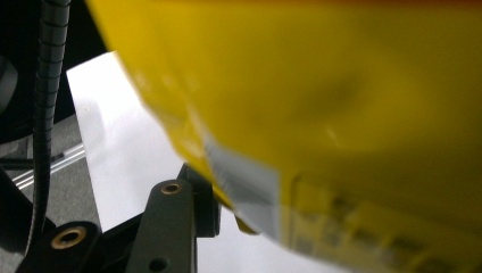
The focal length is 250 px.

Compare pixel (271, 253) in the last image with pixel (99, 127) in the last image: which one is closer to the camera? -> pixel (271, 253) in the last image
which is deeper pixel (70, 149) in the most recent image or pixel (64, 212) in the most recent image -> pixel (70, 149) in the most recent image
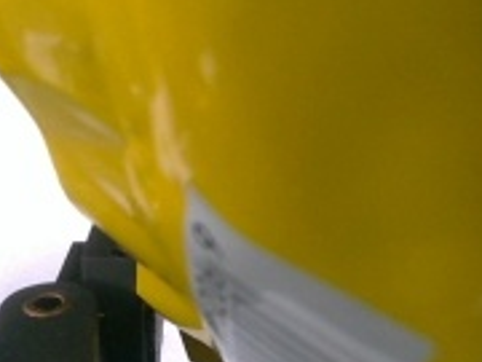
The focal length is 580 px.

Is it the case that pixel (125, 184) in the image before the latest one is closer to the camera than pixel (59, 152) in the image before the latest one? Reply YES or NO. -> YES
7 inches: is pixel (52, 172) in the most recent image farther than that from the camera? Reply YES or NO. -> YES
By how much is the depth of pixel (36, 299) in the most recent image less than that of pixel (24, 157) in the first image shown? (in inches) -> 41.7 inches
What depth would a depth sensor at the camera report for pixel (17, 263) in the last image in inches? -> around 10.7 inches
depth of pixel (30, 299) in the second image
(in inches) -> around 3.4 inches
